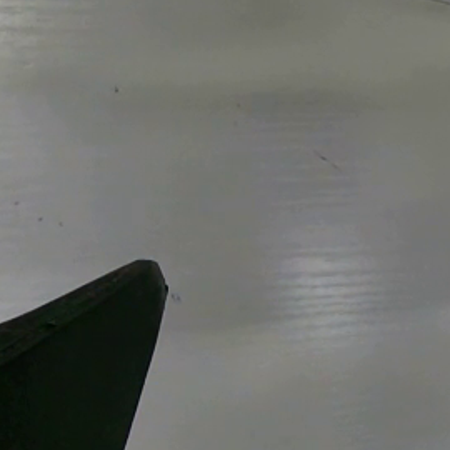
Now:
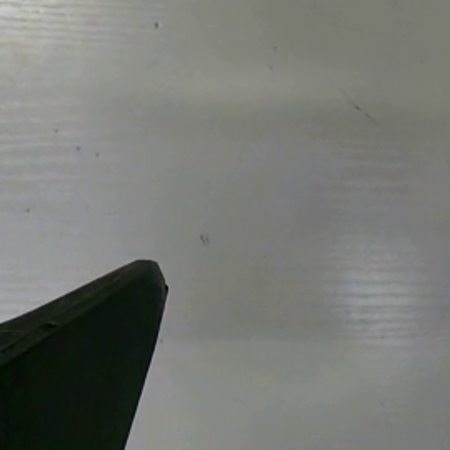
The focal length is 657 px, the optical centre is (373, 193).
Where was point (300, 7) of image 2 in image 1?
[263, 63]
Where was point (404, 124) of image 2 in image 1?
[368, 171]
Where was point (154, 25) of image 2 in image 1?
[113, 90]
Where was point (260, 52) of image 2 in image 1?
[224, 110]
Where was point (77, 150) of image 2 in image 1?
[38, 220]
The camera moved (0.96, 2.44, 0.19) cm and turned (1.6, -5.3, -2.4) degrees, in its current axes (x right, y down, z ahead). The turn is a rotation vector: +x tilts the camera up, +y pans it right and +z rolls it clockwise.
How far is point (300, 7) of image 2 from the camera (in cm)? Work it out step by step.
Same point in image 1: (263, 63)
Lens distortion: small
Corrected for the turn = (263, 63) rotated by (-1.6, 5.3, 2.4) degrees = (330, 80)
Parallax in y = 80 - 7 = 73 px
Pixels from centre = 80 - 193 = -113 px
Depth = (focal length × move down - pixels from centre × move ahead) / parallax = (657 × 2.44 - (-113) × 0.19) / 73 = (1603.08 - (-21.47)) / 73 = 1624.55 / 73 = 22.3 cm
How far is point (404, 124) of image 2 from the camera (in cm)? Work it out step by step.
Same point in image 1: (368, 171)
Lens distortion: small
Corrected for the turn = (368, 171) rotated by (-1.6, 5.3, 2.4) degrees = (429, 190)
Parallax in y = 190 - 124 = 66 px
Pixels from centre = 190 - 193 = -3 px
Depth = (focal length × move down - pixels from centre × move ahead) / parallax = (657 × 2.44 - (-3) × 0.19) / 66 = (1603.08 - (-0.57)) / 66 = 1603.65 / 66 = 24.3 cm
